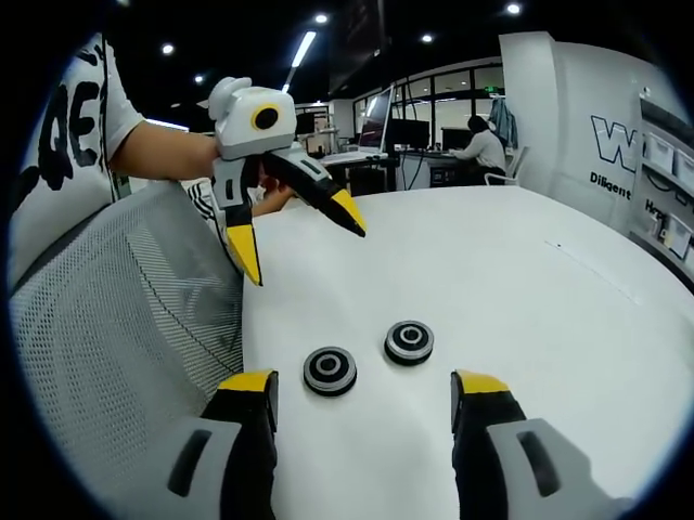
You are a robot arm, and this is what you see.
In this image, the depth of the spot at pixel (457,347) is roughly 19.0 cm.
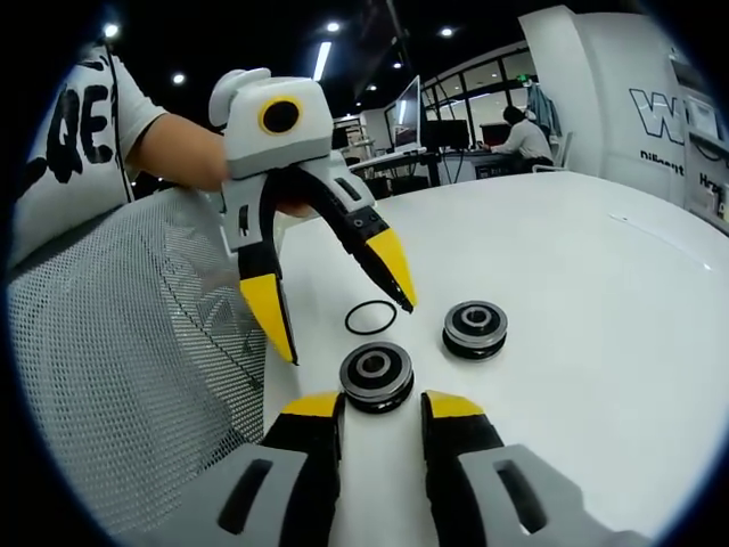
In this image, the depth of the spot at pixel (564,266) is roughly 19.4 cm.
